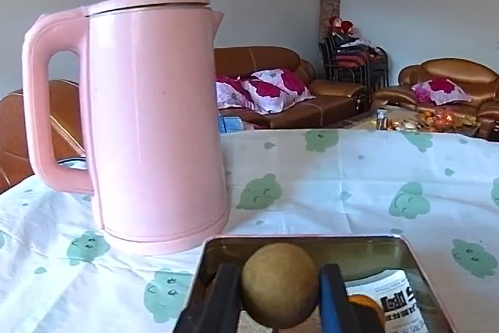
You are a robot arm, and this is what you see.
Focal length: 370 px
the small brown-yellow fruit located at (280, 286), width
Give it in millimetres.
About 23 mm
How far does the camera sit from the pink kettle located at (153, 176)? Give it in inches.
About 12.2 in
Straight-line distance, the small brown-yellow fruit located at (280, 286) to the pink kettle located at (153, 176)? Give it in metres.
About 0.236 m
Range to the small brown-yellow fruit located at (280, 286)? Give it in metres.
About 0.105 m
